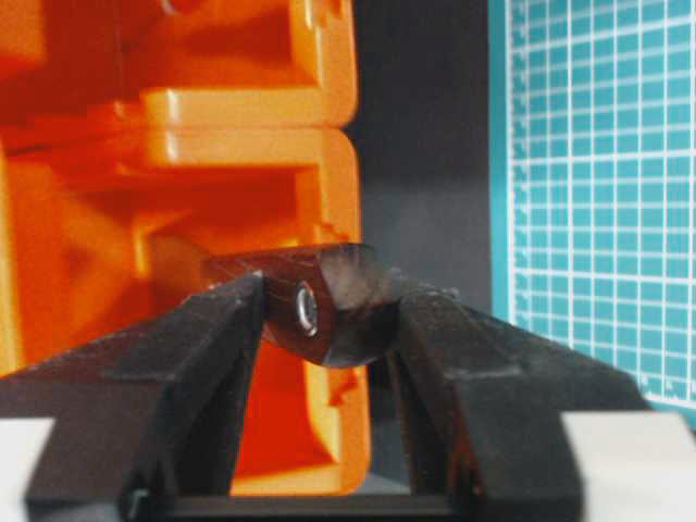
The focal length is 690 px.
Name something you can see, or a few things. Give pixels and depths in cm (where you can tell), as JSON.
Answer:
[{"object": "scraper", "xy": [315, 303]}, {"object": "container rack", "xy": [250, 108], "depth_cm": 18.1}]

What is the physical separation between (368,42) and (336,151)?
209 millimetres

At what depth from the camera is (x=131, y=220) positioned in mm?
311

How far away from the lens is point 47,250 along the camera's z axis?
155 millimetres

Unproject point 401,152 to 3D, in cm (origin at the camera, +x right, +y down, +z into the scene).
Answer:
(3.6, -5.6, 37.4)

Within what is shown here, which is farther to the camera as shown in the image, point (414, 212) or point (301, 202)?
point (414, 212)

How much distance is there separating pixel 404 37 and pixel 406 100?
3.3 cm

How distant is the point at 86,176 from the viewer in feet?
0.690

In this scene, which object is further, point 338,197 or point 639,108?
point 639,108

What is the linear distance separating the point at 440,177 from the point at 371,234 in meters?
0.058

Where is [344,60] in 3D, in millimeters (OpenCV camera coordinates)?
(2, -55, 193)

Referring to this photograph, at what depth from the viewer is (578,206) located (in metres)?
0.304

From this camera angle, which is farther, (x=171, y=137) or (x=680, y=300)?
(x=680, y=300)

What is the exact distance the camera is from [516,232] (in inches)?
12.90

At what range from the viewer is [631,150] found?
11.22 inches

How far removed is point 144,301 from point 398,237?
0.142 m

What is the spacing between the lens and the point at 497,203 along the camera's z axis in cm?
33.4

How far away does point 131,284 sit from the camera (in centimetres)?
31.1
